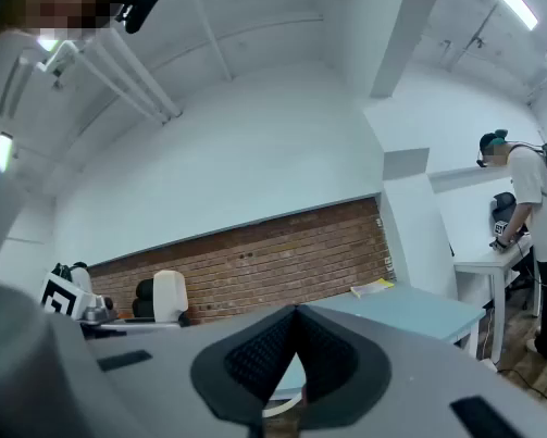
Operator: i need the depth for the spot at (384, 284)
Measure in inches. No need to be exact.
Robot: about 36 inches
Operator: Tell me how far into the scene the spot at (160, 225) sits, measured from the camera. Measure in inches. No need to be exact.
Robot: about 53 inches
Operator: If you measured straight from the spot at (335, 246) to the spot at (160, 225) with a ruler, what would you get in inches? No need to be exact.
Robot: about 58 inches
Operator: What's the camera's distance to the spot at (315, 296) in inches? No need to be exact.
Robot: about 43 inches
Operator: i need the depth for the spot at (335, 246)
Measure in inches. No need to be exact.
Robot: about 45 inches
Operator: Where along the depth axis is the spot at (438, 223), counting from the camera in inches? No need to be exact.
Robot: about 33 inches
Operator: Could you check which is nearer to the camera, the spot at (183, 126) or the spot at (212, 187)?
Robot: the spot at (212, 187)
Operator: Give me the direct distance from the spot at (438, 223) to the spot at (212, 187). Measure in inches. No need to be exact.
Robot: about 69 inches
